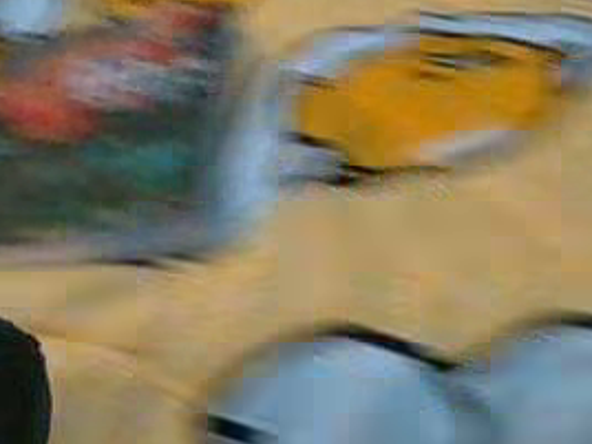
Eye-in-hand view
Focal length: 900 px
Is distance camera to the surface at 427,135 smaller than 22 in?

yes

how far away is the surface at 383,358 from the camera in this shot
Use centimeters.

The surface at 383,358 sits about 31.8 cm away.

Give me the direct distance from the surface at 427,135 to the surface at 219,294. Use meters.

It comes to 0.126 m.

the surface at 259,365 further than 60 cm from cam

no

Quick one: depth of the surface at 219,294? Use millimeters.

Approximately 341 mm.

